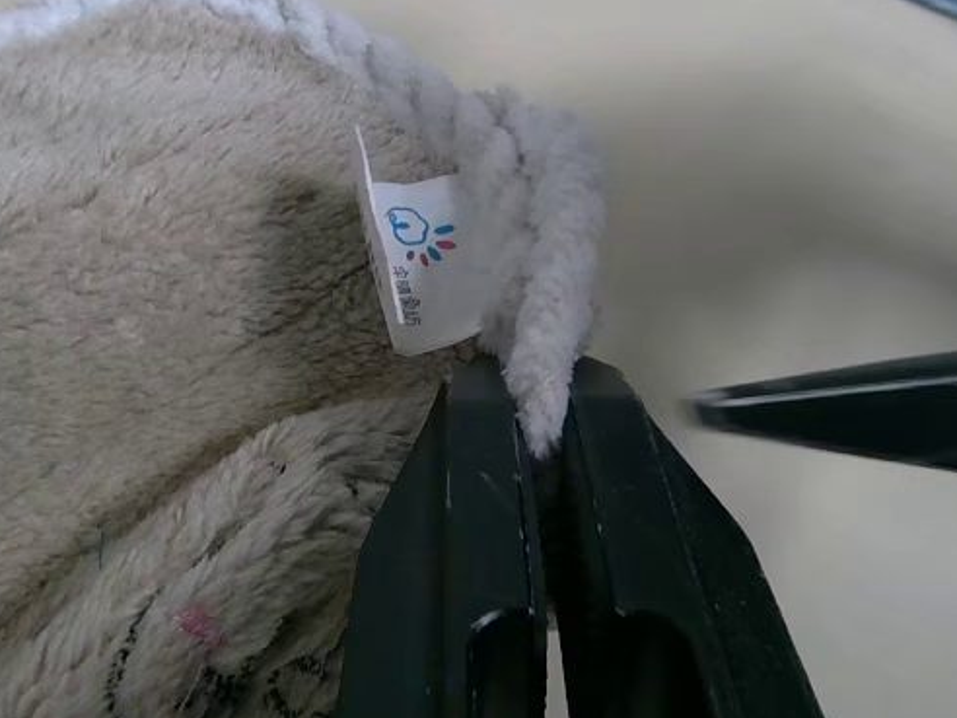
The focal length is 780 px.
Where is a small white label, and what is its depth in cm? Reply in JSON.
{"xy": [428, 285], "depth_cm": 10.3}
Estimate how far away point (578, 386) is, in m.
0.077
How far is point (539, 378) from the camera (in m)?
0.077
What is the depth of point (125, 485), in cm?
10.0
